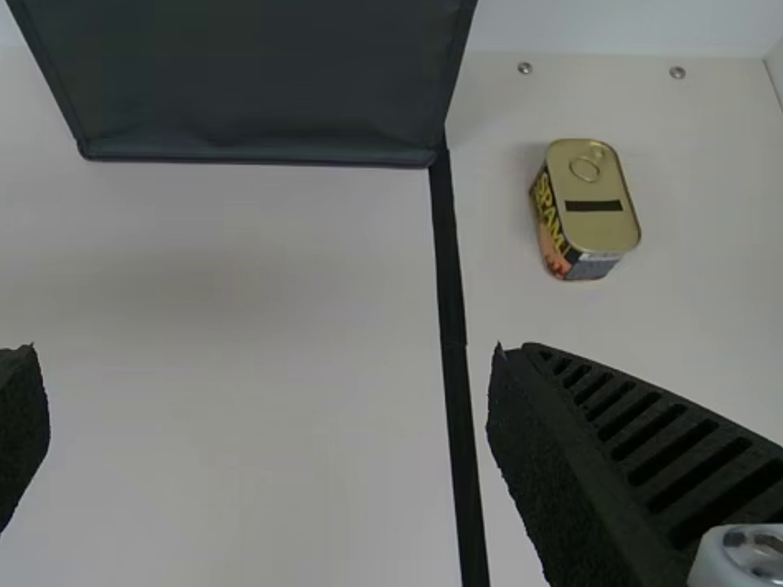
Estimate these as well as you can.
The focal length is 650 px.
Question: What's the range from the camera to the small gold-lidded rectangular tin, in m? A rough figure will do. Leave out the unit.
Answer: 0.47

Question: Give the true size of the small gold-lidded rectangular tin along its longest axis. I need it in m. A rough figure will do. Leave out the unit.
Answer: 0.11

